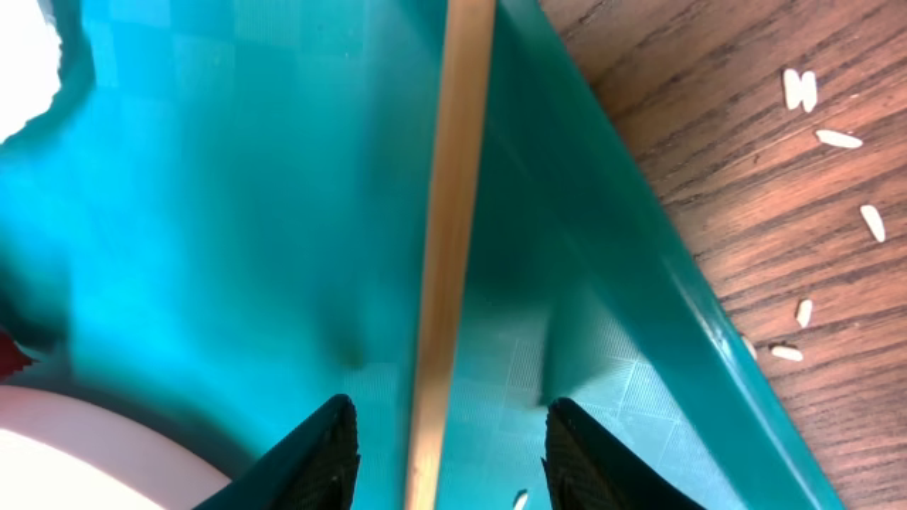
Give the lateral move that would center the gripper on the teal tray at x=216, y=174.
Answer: 49mm left
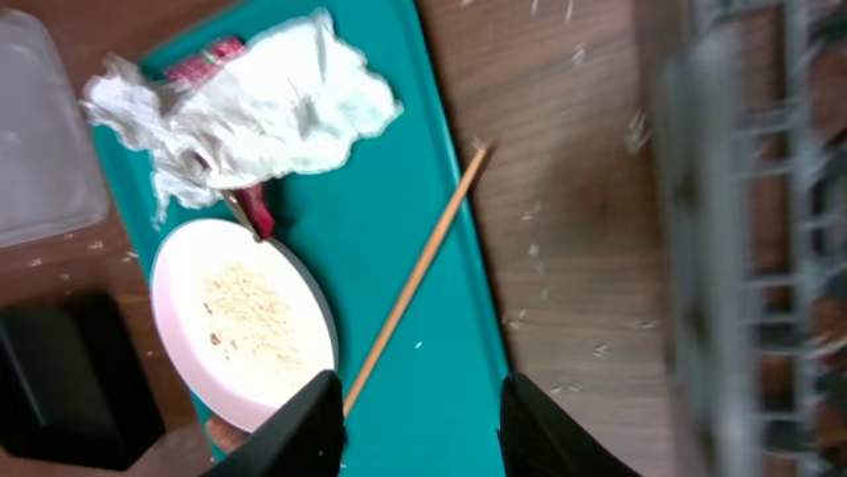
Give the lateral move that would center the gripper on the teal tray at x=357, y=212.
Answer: 43mm left
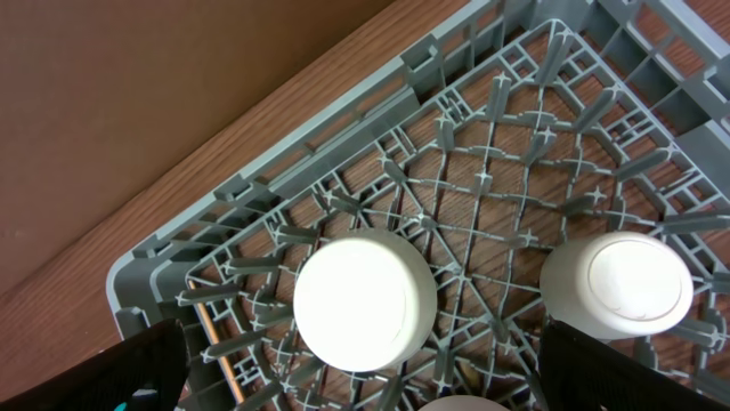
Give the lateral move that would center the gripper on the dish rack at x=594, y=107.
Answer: 177mm right
